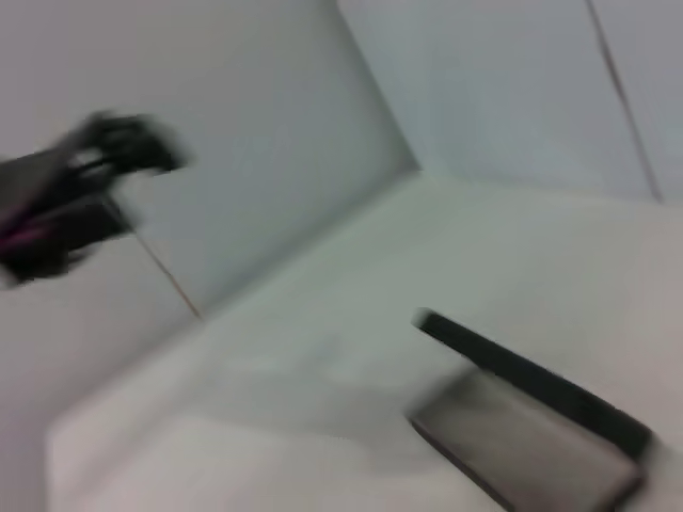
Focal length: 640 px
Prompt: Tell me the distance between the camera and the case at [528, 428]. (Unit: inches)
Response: 16.3

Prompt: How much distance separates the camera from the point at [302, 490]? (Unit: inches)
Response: 18.7

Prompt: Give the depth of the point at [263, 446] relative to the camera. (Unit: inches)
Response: 21.2

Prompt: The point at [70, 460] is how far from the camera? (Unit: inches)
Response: 26.3

